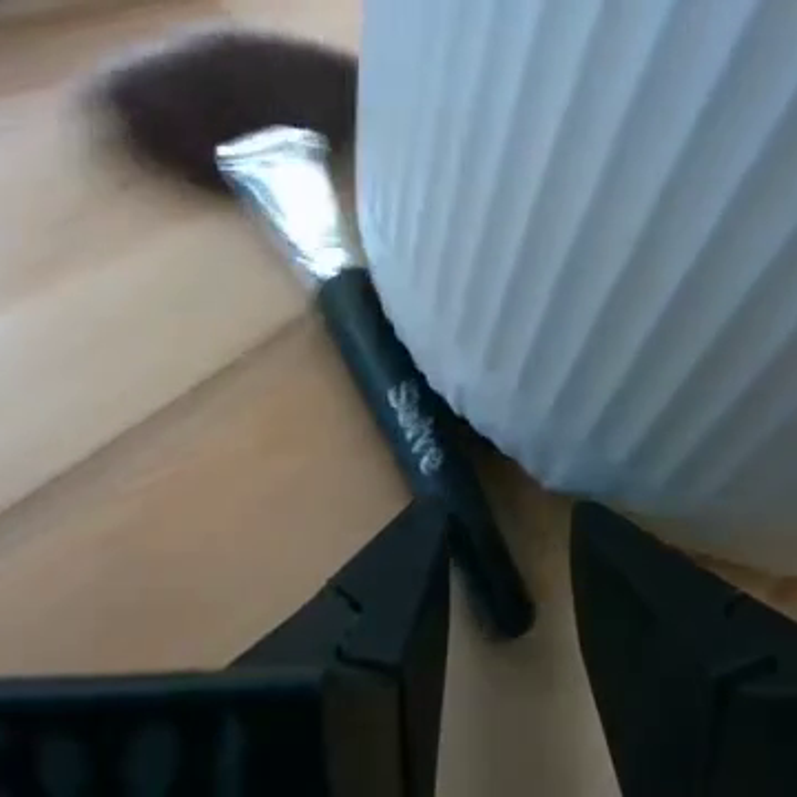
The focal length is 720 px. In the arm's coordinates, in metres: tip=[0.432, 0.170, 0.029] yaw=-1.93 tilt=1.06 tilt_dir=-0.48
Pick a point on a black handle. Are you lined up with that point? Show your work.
Black handle: pixel (410, 410)
Spot straight below the gripper: (519, 529)
Gap right in the picture ~ -0.017 m
Gap up in the picture ~ 0.023 m
Picture right, in the arm's axes = (cos(yaw), sin(yaw)) = (cos(-1.93), sin(-1.93)) = (-0.352, -0.936)
Picture up, in the arm's axes = (-sin(yaw), cos(yaw)) = (0.936, -0.352)
Move = gap right * picture right + gap up * picture up = -0.017 * (-0.352, -0.936) + 0.023 * (0.936, -0.352) = (0.028, 0.008) m
New position = tip + move = (0.432, 0.170) + (0.028, 0.008) = (0.460, 0.178) m
Distance to move = sqrt(0.028**2 + 0.008**2) = 0.029 m
Lined up (within 0.02 m)? 0.029 >= 0.02, so no
